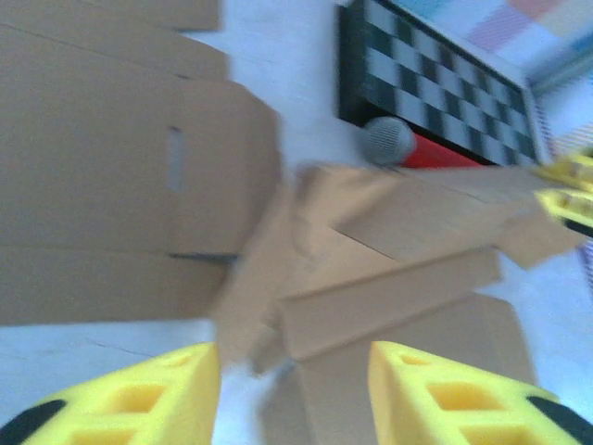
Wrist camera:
Guess how far the surface at (506, 310) is from the lens. (Unit: cm) 46.3 cm.
is the surface at (195, 225) nearer to camera compared to the surface at (274, 170)
True or false? True.
Pick the farther one: the surface at (36, 43) or the surface at (304, 31). The surface at (304, 31).
between the surface at (473, 25) and the surface at (18, 197) which is further from camera The surface at (473, 25).
